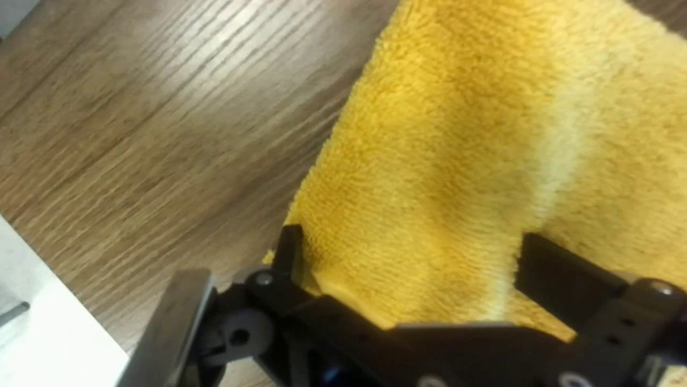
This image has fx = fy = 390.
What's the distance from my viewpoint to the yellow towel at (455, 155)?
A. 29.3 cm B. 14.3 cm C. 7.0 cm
B
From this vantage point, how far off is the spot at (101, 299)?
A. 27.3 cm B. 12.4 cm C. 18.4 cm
C
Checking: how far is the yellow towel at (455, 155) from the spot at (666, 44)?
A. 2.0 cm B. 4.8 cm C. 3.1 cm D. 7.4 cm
D
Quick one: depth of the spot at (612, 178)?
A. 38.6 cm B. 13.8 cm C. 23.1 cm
B
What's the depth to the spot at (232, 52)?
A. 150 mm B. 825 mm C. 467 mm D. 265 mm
A
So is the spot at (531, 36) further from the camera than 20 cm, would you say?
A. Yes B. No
B
